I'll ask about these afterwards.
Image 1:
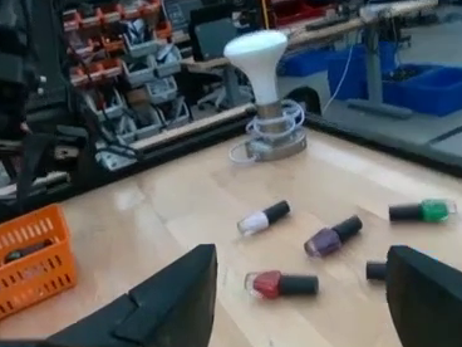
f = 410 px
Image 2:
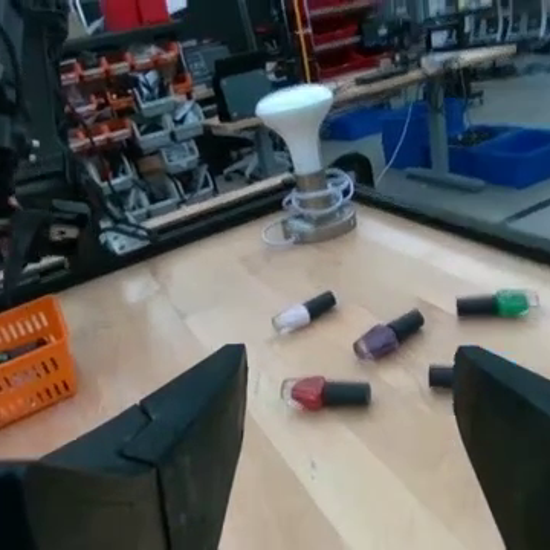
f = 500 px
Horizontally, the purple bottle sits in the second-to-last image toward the right.
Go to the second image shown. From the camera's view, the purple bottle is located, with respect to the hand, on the right.
